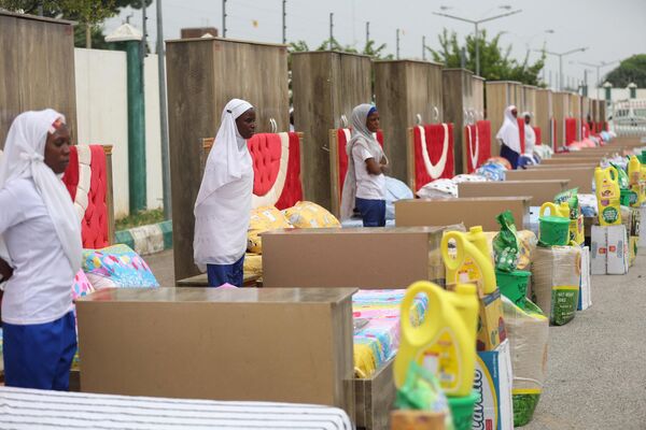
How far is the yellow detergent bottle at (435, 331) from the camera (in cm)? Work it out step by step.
Edges: (460, 284), (460, 396)
Physical size ≈ 32.3 cm
Size in pixels = 396 − 284 = 112 px
Focal length ≈ 1770 px
Distance from the camera = focal length × physical size / size in pixels = 1770 × 32.3 / 112 = 510.5 cm
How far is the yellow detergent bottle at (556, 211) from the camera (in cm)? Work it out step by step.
Edges: (539, 209), (570, 210)
Physical size ≈ 22.6 cm
Size in pixels = √((570 − 539)² + (210 − 209)²) = 31 px
Distance from the camera = focal length × physical size / size in pixels = 1770 × 22.6 / 31 = 1290.4 cm
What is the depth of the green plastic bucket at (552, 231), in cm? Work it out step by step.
Edges: (538, 231), (569, 231)
Physical size ≈ 21.9 cm
Size in pixels = 569 − 538 = 31 px
Distance from the camera = focal length × physical size / size in pixels = 1770 × 21.9 / 31 = 1250.4 cm
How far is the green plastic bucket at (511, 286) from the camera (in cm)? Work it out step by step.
Edges: (521, 269), (521, 307)
Physical size ≈ 22.0 cm
Size in pixels = 307 − 269 = 38 px
Distance from the camera = focal length × physical size / size in pixels = 1770 × 22.0 / 38 = 1024.7 cm
